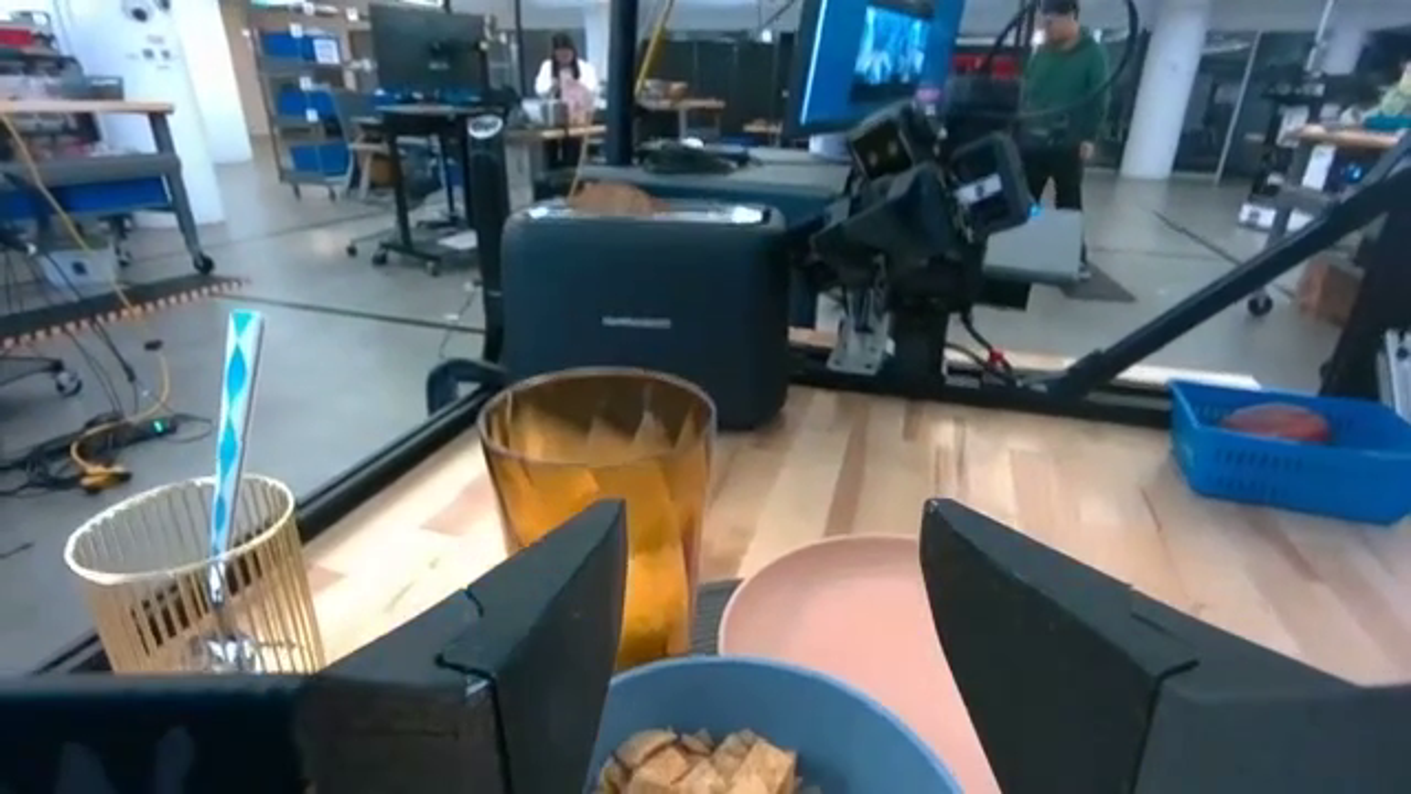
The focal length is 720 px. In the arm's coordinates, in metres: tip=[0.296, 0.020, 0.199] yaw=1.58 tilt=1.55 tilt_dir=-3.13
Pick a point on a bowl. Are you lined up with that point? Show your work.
Bowl: at (849, 733)
Going straight down, the gripper lands: below the picture
Error right in the picture ≈ 0.046 m
Error up in the picture ≈ 0.106 m
Picture right, in the arm's axes = (cos(yaw), sin(yaw)) = (cos(1.58), sin(1.58)) = (-0.009, 1.000)
Picture up, in the arm's axes = (-sin(yaw), cos(yaw)) = (-1.000, -0.009)
Move = error right · picture right + error up · picture up = 0.046 · (-0.009, 1.000) + 0.106 · (-1.000, -0.009) = (-0.106, 0.045) m
New position = tip + move = (0.296, 0.020) + (-0.106, 0.045) = (0.190, 0.065) m
Distance to move = √((-0.106)² + 0.045²) = 0.115 m
Lined up (within 0.02 m)? 0.115 ≥ 0.02, so no
